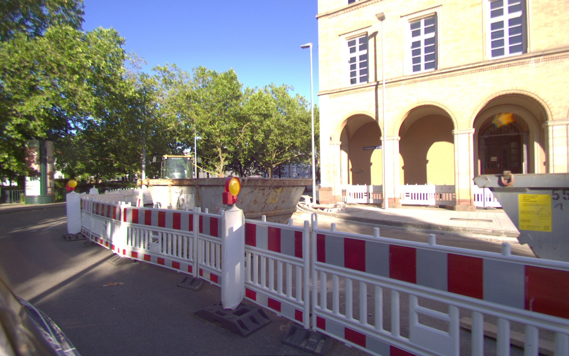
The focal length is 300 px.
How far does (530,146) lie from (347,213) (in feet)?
31.1

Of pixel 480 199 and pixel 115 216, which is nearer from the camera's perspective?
pixel 115 216

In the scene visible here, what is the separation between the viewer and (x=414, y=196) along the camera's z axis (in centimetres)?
1454

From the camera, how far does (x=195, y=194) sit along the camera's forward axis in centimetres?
564

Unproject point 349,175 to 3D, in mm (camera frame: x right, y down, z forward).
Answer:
(4364, -111, 18524)

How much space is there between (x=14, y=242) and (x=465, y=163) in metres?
15.6

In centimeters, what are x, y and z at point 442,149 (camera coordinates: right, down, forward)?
(862, -144, 1573)

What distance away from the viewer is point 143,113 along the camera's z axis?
2551cm

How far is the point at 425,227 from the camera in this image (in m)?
9.58

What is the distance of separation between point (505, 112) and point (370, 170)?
23.3 feet

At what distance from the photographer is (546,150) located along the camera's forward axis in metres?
13.4

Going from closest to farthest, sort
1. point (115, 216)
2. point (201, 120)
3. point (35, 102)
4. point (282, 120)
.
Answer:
point (115, 216) → point (35, 102) → point (201, 120) → point (282, 120)

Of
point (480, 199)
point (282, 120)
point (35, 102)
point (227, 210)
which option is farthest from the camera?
point (282, 120)

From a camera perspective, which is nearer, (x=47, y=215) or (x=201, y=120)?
(x=47, y=215)

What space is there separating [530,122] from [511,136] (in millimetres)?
2328

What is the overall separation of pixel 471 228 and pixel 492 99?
20.6 feet

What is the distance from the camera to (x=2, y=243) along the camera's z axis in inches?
289

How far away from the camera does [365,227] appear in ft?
34.4

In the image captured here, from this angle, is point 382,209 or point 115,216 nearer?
point 115,216

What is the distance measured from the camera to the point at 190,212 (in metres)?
5.78

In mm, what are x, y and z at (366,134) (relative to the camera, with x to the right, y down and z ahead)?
(5245, -2516, 17949)

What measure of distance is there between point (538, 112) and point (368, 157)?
26.1 feet

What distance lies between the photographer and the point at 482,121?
14.8m
